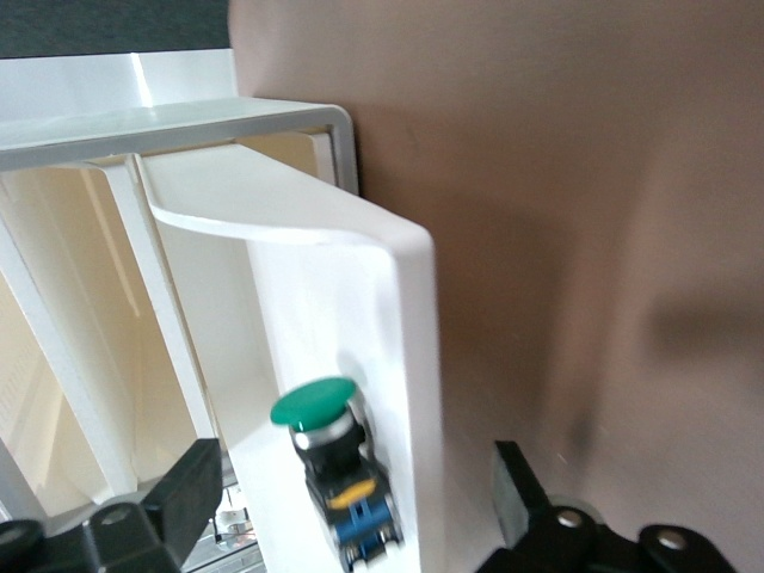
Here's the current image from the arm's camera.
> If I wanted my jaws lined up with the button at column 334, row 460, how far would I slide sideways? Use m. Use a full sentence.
Measured left/right from the fingertips, the button at column 334, row 460 sits 0.011 m left.
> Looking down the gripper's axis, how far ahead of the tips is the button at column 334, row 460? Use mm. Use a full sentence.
In the pointing direction, the distance still to close between the jaws and the button at column 334, row 460 is 32 mm.
